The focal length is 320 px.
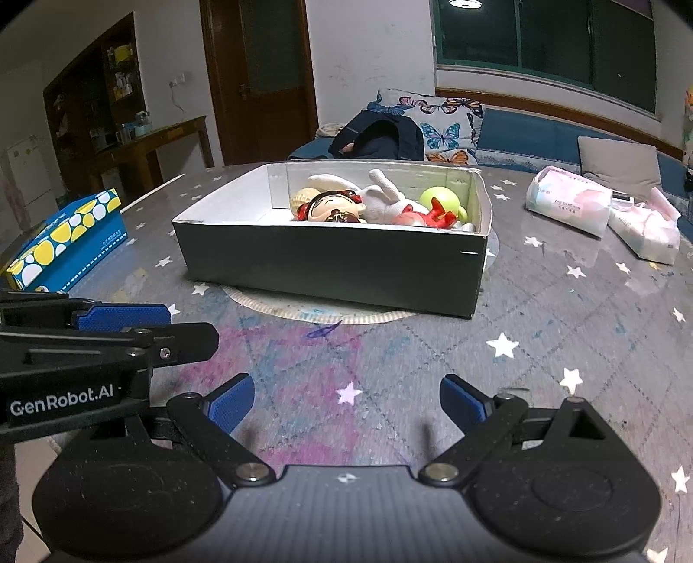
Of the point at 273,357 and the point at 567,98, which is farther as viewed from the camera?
the point at 567,98

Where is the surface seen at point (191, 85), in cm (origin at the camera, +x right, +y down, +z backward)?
(-125.1, -173.5, -194.8)

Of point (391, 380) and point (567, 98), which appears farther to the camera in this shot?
point (567, 98)

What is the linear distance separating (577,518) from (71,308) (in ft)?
0.647

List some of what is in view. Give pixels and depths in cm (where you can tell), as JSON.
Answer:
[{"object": "plush", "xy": [386, 199], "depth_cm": 32.6}, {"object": "blue carton", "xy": [65, 243]}, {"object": "doll", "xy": [329, 208], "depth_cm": 31.0}, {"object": "box", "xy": [338, 264], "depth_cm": 24.5}]

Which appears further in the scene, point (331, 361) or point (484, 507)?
point (331, 361)

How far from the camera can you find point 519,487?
45mm

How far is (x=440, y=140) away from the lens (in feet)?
4.789

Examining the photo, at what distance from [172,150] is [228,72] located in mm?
888

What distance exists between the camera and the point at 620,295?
0.796 feet

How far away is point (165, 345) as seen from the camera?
0.380 feet

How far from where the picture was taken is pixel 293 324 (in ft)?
0.836

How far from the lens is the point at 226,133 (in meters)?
2.173

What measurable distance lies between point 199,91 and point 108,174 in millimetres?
2198

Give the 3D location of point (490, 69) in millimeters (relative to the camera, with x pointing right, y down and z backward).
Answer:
(1086, -1730, -1781)

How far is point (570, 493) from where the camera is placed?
4.0 cm

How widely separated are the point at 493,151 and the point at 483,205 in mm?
1732

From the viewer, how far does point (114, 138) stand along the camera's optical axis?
9.158 ft
